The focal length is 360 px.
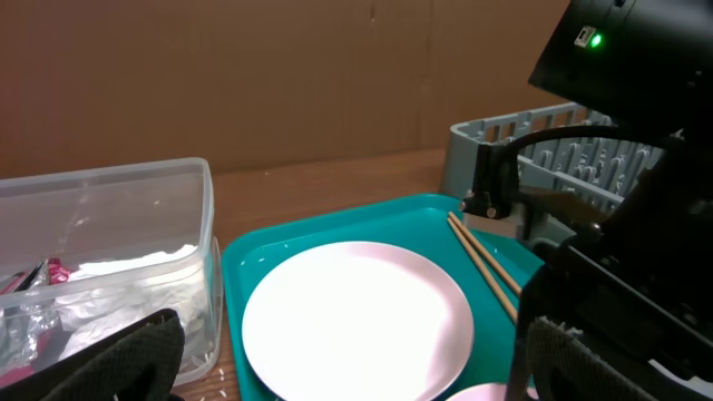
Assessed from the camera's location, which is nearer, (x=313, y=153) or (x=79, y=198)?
(x=79, y=198)

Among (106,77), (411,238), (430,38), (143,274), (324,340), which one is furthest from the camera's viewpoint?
(430,38)

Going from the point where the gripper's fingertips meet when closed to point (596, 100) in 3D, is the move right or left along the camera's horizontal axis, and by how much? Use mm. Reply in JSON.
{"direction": "right", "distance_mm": 96}

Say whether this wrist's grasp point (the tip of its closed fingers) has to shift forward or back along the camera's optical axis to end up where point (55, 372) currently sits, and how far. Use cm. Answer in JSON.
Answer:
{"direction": "back", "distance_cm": 3.4}

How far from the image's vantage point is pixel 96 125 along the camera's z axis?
1.653 feet

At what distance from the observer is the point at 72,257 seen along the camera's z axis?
36.5 cm

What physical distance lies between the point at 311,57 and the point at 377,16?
0.117 m

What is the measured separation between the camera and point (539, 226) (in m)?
0.199

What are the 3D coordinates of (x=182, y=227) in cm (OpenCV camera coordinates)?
(-19.0, 2.8, 38.9)

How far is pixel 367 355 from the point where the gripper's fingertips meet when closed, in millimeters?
204

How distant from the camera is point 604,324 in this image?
144 millimetres

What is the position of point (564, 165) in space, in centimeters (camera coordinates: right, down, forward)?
(31.5, -5.5, 54.9)

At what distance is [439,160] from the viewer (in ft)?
2.075

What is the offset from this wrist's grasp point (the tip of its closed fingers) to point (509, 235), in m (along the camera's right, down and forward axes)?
(0.084, -0.015, 0.103)

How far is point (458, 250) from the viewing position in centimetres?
40.4

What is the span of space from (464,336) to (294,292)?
5.92 inches

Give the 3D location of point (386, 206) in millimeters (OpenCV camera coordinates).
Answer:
(36, 6, 462)

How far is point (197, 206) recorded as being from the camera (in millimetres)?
381

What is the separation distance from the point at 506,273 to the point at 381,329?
0.147 m

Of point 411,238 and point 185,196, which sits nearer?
point 185,196

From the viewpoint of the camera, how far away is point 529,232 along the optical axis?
0.193m

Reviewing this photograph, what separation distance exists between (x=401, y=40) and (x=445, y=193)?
10.13 inches

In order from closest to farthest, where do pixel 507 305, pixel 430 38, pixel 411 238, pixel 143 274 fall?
pixel 143 274, pixel 507 305, pixel 411 238, pixel 430 38

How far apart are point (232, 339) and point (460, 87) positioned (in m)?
0.549

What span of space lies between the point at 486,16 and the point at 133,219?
1.946 ft

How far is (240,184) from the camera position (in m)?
0.551

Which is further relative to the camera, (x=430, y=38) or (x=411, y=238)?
(x=430, y=38)
